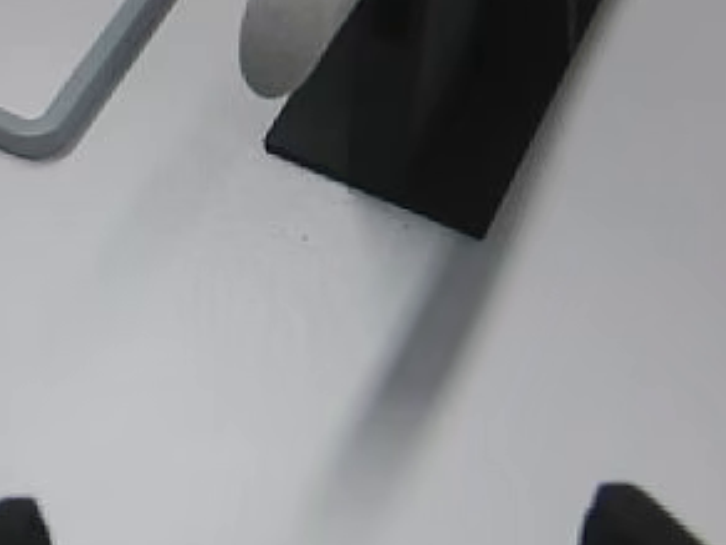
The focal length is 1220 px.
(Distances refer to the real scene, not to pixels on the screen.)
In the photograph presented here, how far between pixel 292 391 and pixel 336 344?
20mm

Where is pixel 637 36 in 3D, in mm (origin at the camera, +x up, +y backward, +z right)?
(81, -427, 94)

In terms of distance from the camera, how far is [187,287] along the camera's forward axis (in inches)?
14.59

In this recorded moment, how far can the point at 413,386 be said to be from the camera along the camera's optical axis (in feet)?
1.174

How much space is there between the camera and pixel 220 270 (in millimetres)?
374

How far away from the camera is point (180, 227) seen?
38.1 cm

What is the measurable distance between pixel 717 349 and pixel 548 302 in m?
0.052

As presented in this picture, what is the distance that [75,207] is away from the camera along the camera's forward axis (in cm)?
38.3

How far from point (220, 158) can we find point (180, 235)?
0.103ft

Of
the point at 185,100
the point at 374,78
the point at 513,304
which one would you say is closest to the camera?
the point at 374,78

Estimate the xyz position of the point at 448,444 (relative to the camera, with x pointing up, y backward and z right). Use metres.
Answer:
(-0.049, -0.350, 0.025)

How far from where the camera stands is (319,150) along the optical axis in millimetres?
393

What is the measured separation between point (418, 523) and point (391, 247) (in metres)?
0.090

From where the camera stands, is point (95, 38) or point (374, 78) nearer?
point (374, 78)

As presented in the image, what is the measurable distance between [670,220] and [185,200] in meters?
0.154

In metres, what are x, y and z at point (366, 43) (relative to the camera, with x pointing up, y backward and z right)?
(0.060, -0.325, 0.001)

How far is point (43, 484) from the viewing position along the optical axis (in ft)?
1.106

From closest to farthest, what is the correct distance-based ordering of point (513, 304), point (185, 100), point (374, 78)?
point (374, 78) → point (513, 304) → point (185, 100)

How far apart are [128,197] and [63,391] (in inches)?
2.70

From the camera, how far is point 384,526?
337 millimetres

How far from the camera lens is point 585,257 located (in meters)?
0.383

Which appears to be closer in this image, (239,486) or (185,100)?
(239,486)

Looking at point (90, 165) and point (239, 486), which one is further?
point (90, 165)
